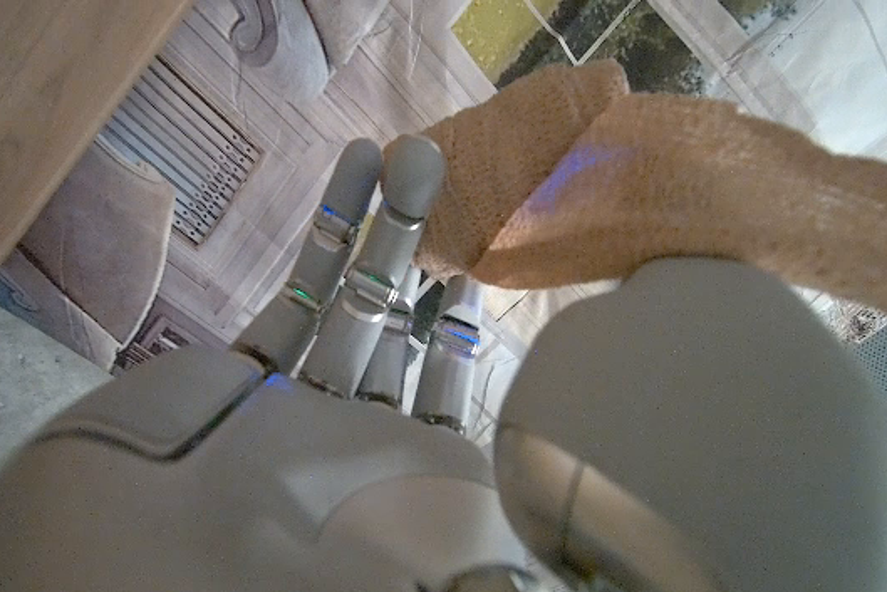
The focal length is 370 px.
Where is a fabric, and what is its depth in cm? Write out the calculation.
Position in the image: (94, 242)
Endpoints: (69, 297), (161, 176)
Span in pixels = √((161 - 69)² + (297 - 176)²) = 152 px
Physical span ≈ 17.0 cm
Depth = focal length · physical span / span in pixels = 370 · 17.0 / 152 = 41.4 cm
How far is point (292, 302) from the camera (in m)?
0.11
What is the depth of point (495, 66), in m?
0.41
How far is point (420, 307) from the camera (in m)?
0.52
